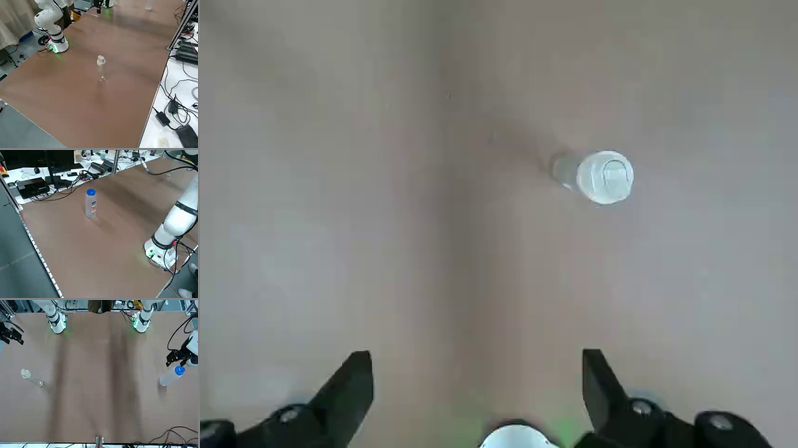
The distance separating the spot at pixel (661,398) and the condiment bottle at (598,174) is roughly 0.54 meters.
From the viewpoint, the spot at pixel (559,312) is farther than the condiment bottle at (598,174) by approximately 0.28 meters.
As the crow flies, the spot at pixel (468,62) to the spot at pixel (559,312) is 0.47 meters.
